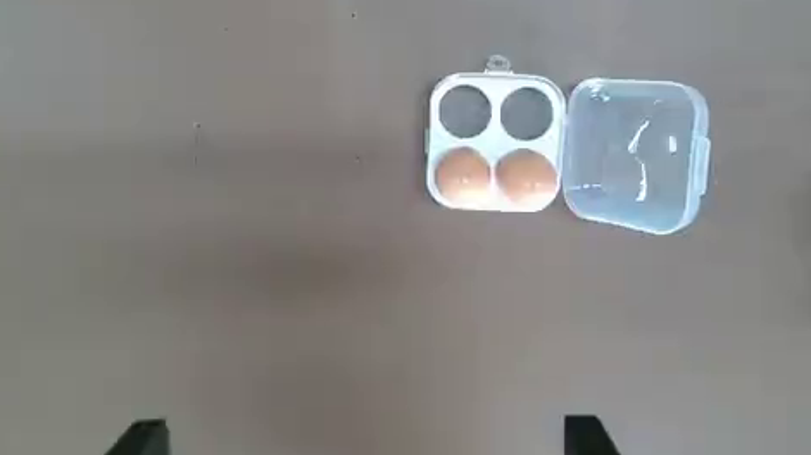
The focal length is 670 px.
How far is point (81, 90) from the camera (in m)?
0.555
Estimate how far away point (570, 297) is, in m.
0.563
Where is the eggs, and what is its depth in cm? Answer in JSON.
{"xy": [527, 176], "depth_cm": 50.6}
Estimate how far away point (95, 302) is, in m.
0.586
